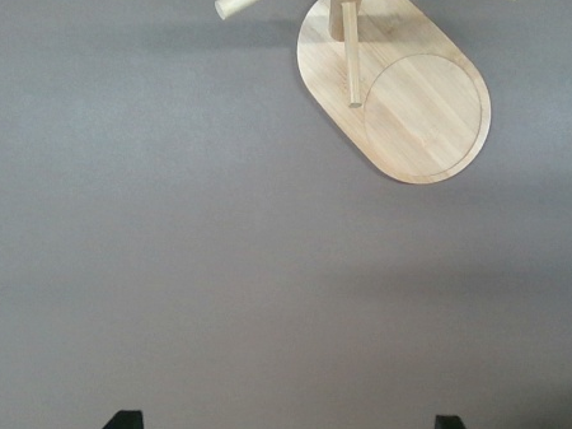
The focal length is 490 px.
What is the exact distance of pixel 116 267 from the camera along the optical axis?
54.9 centimetres

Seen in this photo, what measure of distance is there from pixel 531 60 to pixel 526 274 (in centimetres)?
22.4

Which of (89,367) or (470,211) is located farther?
(89,367)

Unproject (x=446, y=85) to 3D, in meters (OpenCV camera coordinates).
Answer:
(0.161, -0.128, 0.493)

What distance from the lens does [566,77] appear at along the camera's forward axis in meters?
0.49

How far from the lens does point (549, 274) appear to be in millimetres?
520

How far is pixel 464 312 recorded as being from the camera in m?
0.53

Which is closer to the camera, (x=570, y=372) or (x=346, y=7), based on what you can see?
(x=346, y=7)

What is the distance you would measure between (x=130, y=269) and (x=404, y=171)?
31.3 centimetres

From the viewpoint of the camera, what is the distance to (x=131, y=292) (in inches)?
21.69

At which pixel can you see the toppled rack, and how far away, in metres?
(412, 106), 0.498 metres

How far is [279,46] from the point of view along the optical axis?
0.51 m

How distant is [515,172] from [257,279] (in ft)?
0.98

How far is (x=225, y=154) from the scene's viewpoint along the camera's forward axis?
1.726ft

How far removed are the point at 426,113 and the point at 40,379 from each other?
52.1 cm

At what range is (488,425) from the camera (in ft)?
1.79

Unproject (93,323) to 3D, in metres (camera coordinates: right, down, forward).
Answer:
(-0.215, 0.123, 0.558)

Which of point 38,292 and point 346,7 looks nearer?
point 346,7
